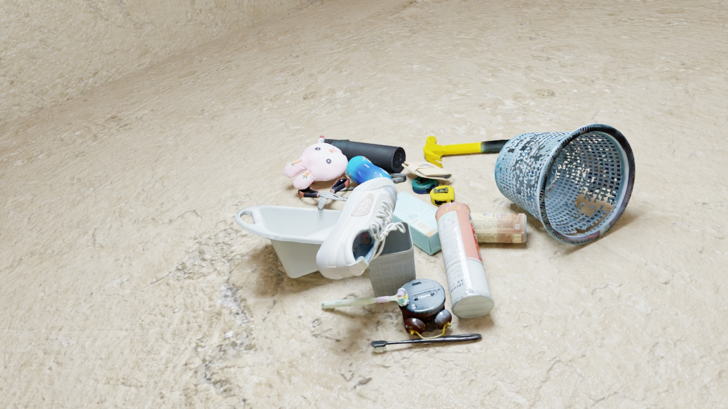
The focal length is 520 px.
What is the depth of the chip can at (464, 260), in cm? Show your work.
Edge pixels: (455, 202), (474, 318)
Real size parallel to the image plane ~ 21.1 cm
Size in the image = sqrt((474 - 455)**2 + (318 - 202)**2) = 118 px
Depth = focal length * real size / size in the image = 520 * 21.1 / 118 = 93.0 cm
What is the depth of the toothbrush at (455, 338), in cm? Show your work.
Edge pixels: (373, 346), (482, 336)
Real size parallel to the image plane ~ 17.9 cm
Size in the image = sqrt((482 - 373)**2 + (346 - 336)**2) = 109 px
Depth = focal length * real size / size in the image = 520 * 17.9 / 109 = 85.4 cm
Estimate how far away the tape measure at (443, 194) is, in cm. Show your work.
Edge pixels: (429, 195), (454, 195)
Real size parallel to the image plane ~ 5.6 cm
Size in the image = 454 - 429 = 25 px
Depth = focal length * real size / size in the image = 520 * 5.6 / 25 = 116.5 cm
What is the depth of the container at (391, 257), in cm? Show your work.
Edge pixels: (389, 233), (394, 294)
Real size parallel to the image plane ~ 11.2 cm
Size in the image = sqrt((394 - 389)**2 + (294 - 233)**2) = 61 px
Depth = focal length * real size / size in the image = 520 * 11.2 / 61 = 95.5 cm
